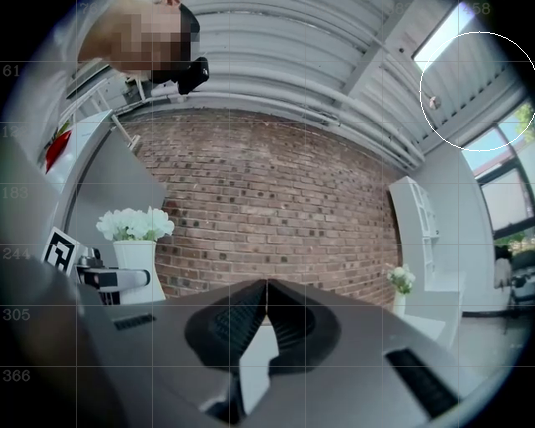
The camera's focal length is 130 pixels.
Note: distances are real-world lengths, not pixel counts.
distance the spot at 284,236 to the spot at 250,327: 71.2 cm.
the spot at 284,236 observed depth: 78.2 cm.
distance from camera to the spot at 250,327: 8.1 cm.
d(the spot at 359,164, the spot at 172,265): 191.0 cm.
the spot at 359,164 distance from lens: 120.1 cm.
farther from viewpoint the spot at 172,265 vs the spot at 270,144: The spot at 270,144.
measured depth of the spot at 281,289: 8.7 cm.
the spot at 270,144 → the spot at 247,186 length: 45.9 cm.
